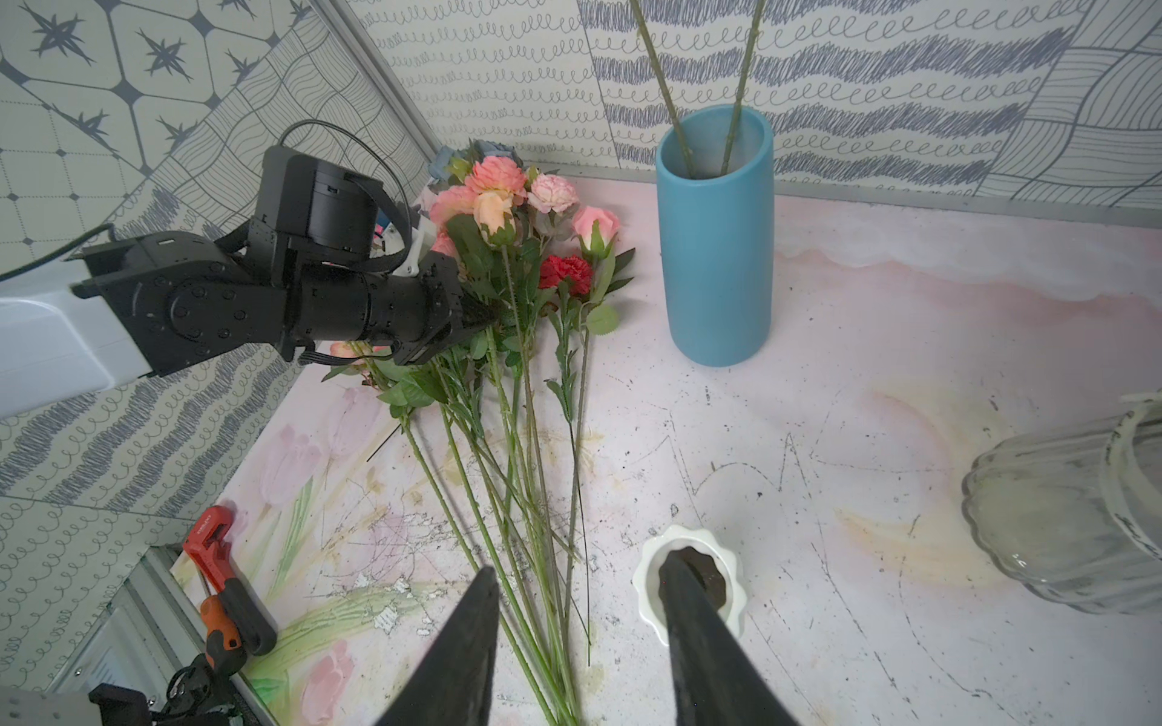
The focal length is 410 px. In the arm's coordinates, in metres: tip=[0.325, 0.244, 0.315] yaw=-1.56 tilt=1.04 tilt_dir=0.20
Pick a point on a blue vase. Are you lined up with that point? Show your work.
Blue vase: at (716, 213)
Spot straight below the gripper: (654, 604)
Offset right in the picture ≈ 0.062 m
Offset up in the picture ≈ 0.200 m
Picture right, in the arm's axes = (cos(yaw), sin(yaw)) = (cos(-1.56), sin(-1.56)) = (0.011, -1.000)
Picture up, in the arm's axes = (-sin(yaw), cos(yaw)) = (1.000, 0.011)
Move = offset right × picture right + offset up × picture up = 0.062 × (0.011, -1.000) + 0.200 × (1.000, 0.011) = (0.201, -0.060) m
New position = tip + move = (0.325, 0.244) + (0.201, -0.060) = (0.526, 0.184) m
Length of the move = √(0.201² + (-0.060)²) = 0.210 m
Lined up (within 0.02 m)? 0.210 ≥ 0.02, so no
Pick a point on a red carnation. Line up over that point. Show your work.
Red carnation: at (558, 268)
Spot straight below the gripper: (654, 604)
Offset right in the picture ≈ -0.093 m
Offset up in the picture ≈ 0.312 m
Picture right, in the arm's axes = (cos(yaw), sin(yaw)) = (cos(-1.56), sin(-1.56)) = (0.011, -1.000)
Picture up, in the arm's axes = (-sin(yaw), cos(yaw)) = (1.000, 0.011)
Move = offset right × picture right + offset up × picture up = -0.093 × (0.011, -1.000) + 0.312 × (1.000, 0.011) = (0.311, 0.096) m
New position = tip + move = (0.325, 0.244) + (0.311, 0.096) = (0.636, 0.340) m
Length of the move = √(0.311² + 0.096²) = 0.325 m
Lined up before the move (within 0.02 m)? 0.325 ≥ 0.02, so no
